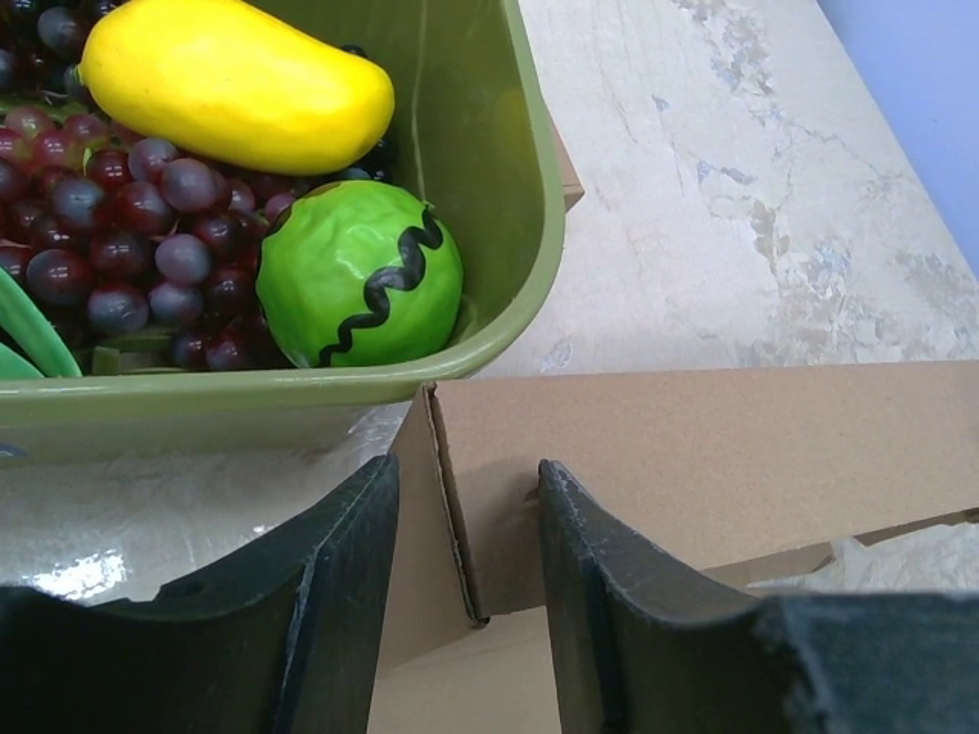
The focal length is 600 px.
fingertip-to-green ball located at <358, 286> lateral offset: 4.1cm to the left
the yellow mango located at <216, 77> horizontal side vs hand: Left
side shift to align with the box located at <739, 467>: 8.1cm to the right
